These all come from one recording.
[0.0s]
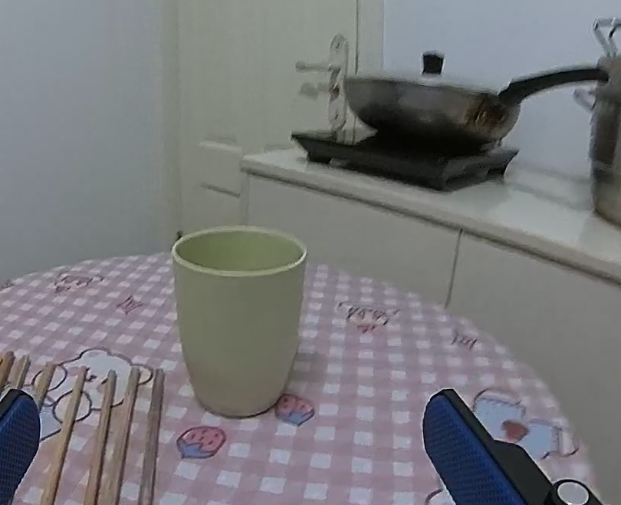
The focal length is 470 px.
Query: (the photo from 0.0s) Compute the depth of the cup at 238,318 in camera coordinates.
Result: Looks like 24.9 centimetres.
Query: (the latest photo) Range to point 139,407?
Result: It's roughly 28.0 centimetres from the lens.
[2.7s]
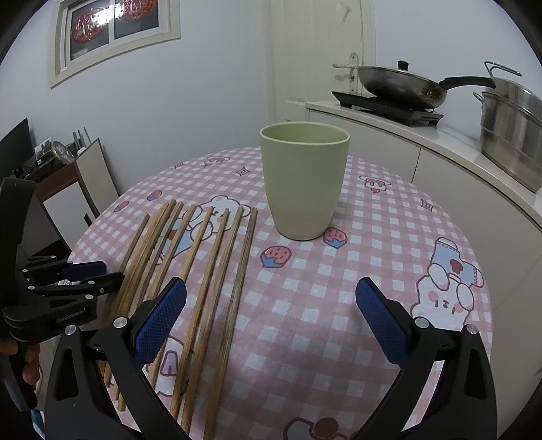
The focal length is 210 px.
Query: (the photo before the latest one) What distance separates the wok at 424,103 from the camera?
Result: 66.5 centimetres, roughly.
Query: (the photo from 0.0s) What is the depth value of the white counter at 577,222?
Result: Roughly 54.2 centimetres.
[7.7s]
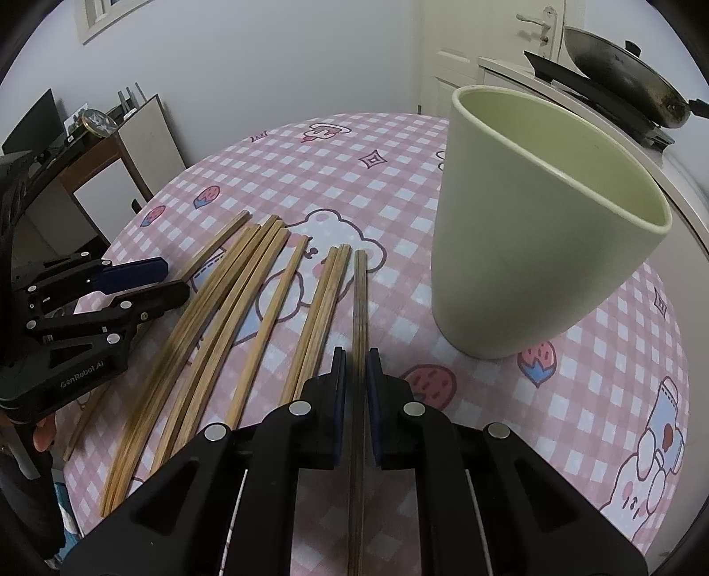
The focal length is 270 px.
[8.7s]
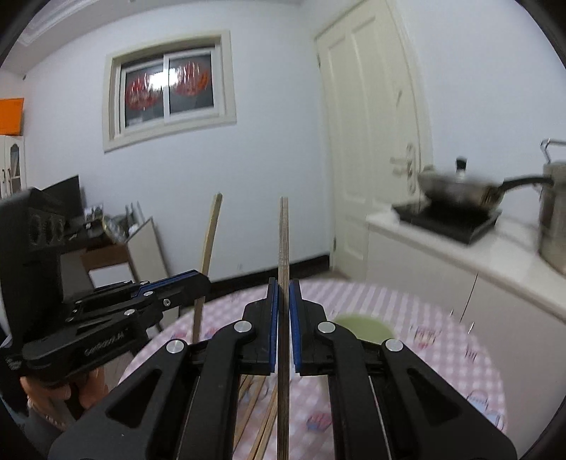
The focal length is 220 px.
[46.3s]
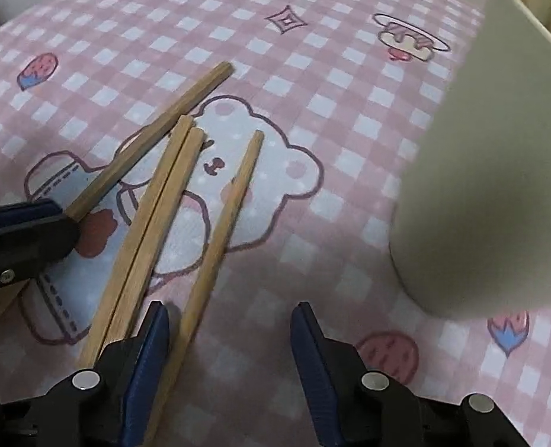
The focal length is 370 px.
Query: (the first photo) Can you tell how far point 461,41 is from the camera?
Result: Point 461,41 sits about 93.1 centimetres away.
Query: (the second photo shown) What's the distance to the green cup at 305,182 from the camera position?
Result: Its depth is about 16.0 centimetres.
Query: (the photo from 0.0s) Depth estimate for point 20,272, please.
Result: Point 20,272 sits about 147.7 centimetres away.
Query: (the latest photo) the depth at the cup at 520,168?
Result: Its depth is about 5.9 centimetres.
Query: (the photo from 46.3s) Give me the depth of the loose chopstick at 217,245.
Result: 13.3 centimetres, roughly.
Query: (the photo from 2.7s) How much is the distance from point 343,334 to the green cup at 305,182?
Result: About 11.9 centimetres.
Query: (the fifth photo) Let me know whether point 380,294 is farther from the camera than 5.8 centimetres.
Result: Yes.
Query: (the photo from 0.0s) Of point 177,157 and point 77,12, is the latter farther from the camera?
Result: No.
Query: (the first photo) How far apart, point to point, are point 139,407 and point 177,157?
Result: It comes to 158.2 centimetres.
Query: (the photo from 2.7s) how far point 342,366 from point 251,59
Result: The distance is about 175.2 centimetres.
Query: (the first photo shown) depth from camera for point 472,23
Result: Looks like 90.1 centimetres.
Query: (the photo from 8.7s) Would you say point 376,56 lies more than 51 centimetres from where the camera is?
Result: Yes.
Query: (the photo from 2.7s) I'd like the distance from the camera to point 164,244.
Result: Approximately 21.1 centimetres.
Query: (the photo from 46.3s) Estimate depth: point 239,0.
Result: That's 20.3 centimetres.
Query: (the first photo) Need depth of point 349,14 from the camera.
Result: I'd say 109.0 centimetres.
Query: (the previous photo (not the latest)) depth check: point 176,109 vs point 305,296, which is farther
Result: That would be point 176,109.
